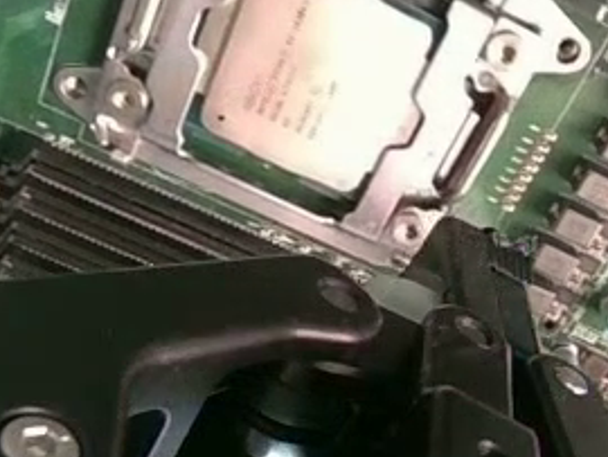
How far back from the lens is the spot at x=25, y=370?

0.080 m.

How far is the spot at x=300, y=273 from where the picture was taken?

0.114 m.

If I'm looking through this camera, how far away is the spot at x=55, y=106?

0.216 m.

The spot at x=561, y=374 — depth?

0.121 m.

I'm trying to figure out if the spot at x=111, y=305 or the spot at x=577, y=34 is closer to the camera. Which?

The spot at x=111, y=305.

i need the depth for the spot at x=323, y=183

0.210 m.

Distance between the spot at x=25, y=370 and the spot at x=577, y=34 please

0.146 m.

